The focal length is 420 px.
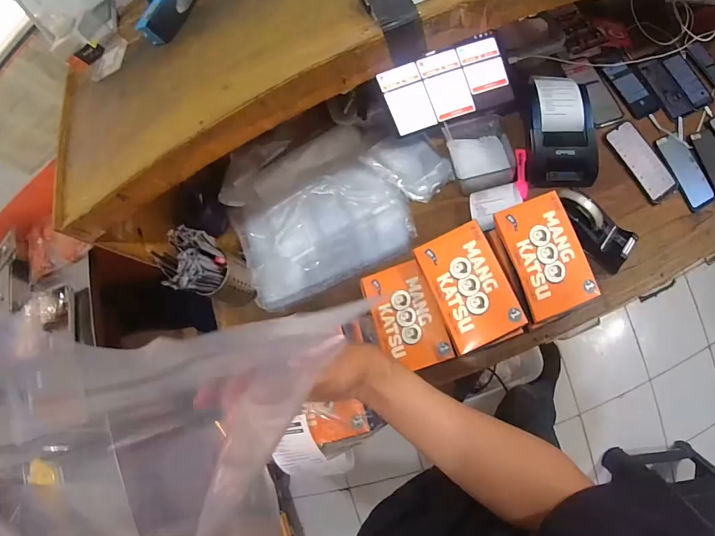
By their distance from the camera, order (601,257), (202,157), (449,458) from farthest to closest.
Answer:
(601,257), (202,157), (449,458)

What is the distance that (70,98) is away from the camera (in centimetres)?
58.2

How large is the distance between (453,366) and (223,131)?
0.491 metres

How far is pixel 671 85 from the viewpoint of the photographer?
24.86 inches

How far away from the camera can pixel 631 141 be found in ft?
2.136

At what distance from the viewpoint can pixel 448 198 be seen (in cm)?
75.3

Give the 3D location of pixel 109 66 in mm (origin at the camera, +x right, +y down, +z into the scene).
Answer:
(-410, -335, 540)

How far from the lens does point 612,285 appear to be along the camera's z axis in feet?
2.024

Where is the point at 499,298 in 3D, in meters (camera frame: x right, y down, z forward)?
(0.204, 0.044, 0.572)

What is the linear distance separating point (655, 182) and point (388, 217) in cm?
53.0

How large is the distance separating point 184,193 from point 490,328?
65.2cm

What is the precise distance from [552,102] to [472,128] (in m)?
0.163

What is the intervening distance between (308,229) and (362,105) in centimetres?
26.3

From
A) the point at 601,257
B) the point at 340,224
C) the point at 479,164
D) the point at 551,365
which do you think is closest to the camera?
the point at 601,257

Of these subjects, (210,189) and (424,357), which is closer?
(424,357)

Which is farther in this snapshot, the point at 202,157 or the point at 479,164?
the point at 479,164

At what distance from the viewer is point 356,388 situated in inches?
14.33

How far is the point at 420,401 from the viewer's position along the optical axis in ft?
1.177

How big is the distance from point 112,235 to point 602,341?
1441 millimetres

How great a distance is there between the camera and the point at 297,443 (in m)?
0.553

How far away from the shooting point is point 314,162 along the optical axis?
83.3 centimetres

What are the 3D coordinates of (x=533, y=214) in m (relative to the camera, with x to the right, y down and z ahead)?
(0.265, -0.079, 0.583)

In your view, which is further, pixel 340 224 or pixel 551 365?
pixel 551 365
